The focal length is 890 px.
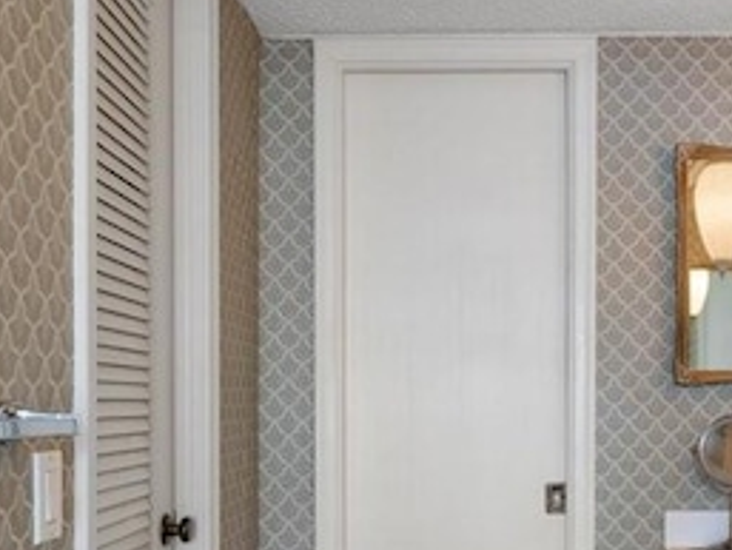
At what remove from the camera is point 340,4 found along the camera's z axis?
2504 millimetres

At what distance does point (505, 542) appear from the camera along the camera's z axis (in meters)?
2.52

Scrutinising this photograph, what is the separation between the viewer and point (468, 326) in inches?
103

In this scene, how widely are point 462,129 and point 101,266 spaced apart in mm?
1343

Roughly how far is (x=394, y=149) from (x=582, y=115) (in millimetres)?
555

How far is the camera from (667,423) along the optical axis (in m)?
2.43

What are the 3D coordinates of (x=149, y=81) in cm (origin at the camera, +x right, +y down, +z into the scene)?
(-44, -39, 201)

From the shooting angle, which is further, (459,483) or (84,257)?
(459,483)

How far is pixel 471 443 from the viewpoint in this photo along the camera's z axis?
2.58 m

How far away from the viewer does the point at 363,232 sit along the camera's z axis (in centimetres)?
269

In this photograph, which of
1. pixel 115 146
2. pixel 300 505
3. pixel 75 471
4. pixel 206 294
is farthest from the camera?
pixel 300 505

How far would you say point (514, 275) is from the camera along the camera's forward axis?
2.63 m

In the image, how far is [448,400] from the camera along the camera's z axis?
2600 millimetres

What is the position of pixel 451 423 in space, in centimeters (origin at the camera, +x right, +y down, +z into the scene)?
(26, 44, 259)

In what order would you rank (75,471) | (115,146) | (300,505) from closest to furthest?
(75,471) → (115,146) → (300,505)

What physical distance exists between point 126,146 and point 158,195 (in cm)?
22

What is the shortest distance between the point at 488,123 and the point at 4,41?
66.3 inches

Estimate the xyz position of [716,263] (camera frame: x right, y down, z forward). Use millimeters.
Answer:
(988, -29, 2442)

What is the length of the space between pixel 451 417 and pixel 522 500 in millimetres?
323

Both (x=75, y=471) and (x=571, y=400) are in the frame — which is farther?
(x=571, y=400)

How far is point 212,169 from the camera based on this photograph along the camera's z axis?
7.16 ft

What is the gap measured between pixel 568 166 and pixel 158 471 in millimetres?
1454

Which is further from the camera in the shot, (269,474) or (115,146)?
(269,474)
